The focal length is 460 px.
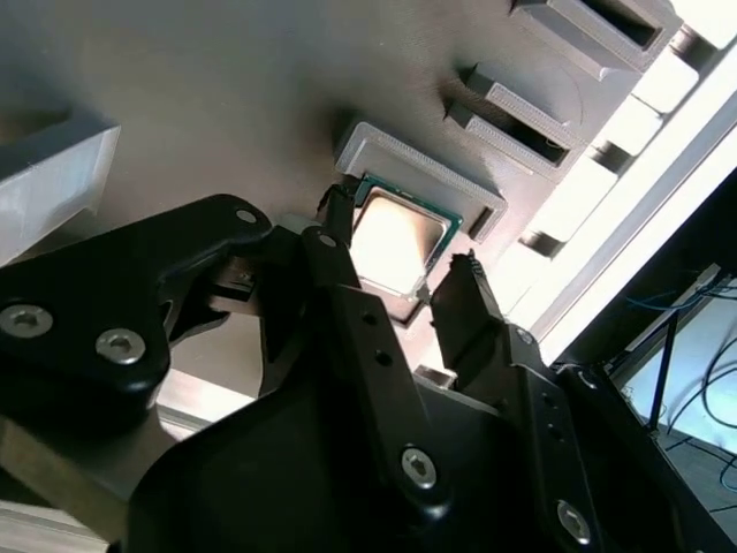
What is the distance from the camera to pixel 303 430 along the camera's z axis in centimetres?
7.0

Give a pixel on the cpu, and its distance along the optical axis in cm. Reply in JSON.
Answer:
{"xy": [400, 236], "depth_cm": 15.6}

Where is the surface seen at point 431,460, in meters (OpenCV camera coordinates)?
(0.009, 0.027, 0.066)

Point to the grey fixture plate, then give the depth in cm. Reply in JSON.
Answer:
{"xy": [209, 104], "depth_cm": 14.6}

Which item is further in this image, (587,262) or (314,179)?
(587,262)

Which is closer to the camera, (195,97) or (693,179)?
(195,97)

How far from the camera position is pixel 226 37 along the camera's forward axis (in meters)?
0.136

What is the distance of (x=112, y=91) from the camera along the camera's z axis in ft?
0.468

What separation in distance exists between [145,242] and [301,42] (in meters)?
0.085

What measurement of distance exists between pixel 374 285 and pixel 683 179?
0.406ft

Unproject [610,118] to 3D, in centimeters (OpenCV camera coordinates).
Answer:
(8.5, -5.5, 15.8)

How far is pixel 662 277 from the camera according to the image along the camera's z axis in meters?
1.147

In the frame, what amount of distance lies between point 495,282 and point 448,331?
0.195 feet

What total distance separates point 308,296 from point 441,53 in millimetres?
92

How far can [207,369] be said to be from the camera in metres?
0.201

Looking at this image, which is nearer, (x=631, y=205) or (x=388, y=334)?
(x=388, y=334)

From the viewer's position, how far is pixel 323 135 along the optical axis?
0.152 m

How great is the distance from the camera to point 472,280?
139 mm

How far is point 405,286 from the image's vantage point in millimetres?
166
